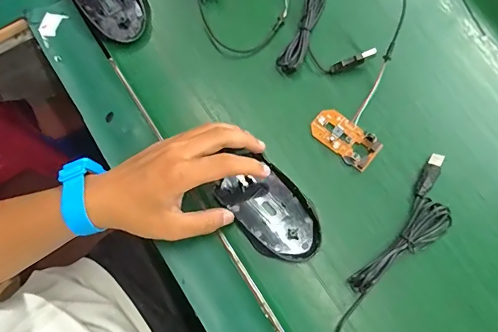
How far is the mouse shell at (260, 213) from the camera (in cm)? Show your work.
Endpoints: (234, 150), (316, 250)
Actual size ≈ 11.9 cm
Size in the image = √((316 − 234)² + (250 − 150)²) = 129 px
Focal length ≈ 410 px
Distance from the camera = focal length × actual size / size in the image = 410 × 11.9 / 129 = 37.8 cm
